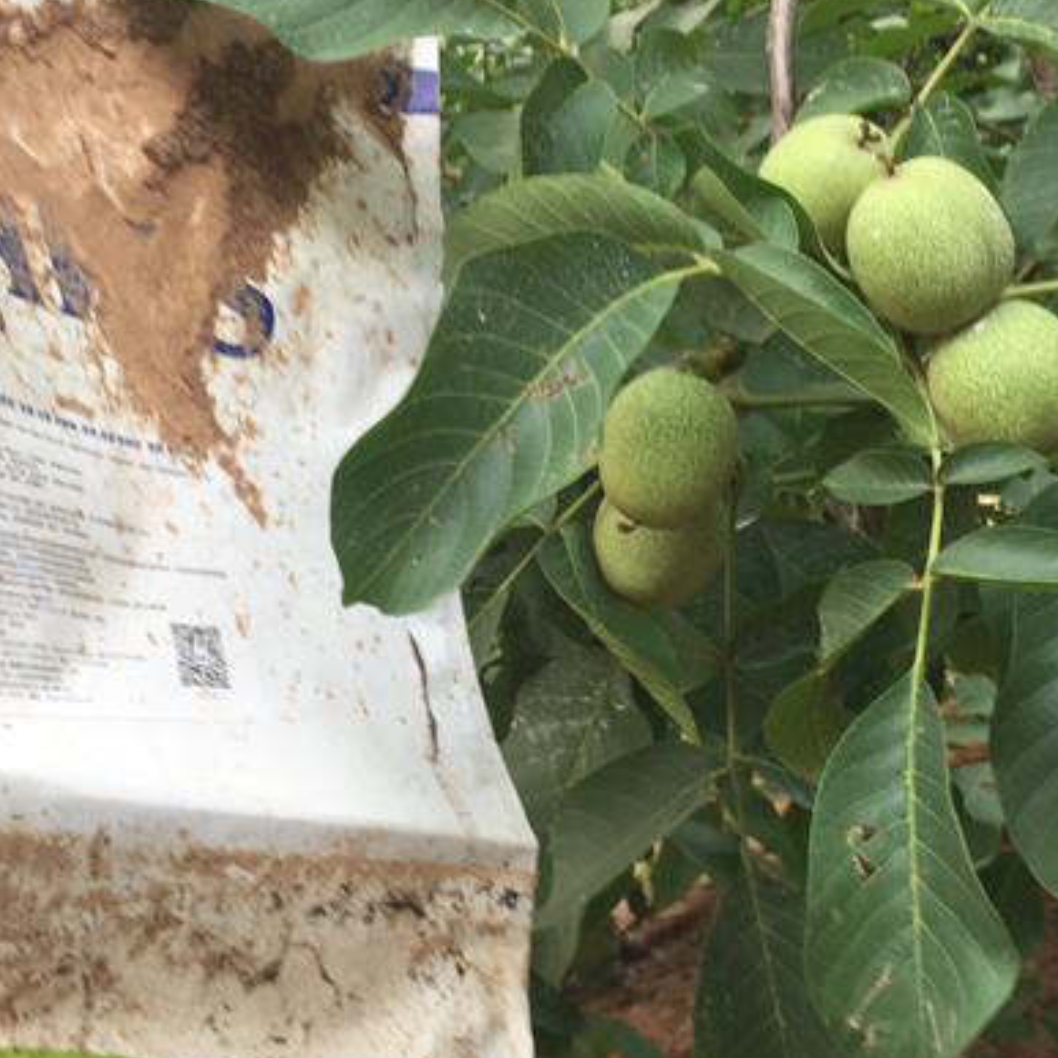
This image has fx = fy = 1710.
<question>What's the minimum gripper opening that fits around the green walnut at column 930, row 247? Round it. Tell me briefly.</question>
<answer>The green walnut at column 930, row 247: about 4 centimetres.</answer>
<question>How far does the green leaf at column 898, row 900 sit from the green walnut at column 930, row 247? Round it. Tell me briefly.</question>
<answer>Approximately 17 centimetres.</answer>
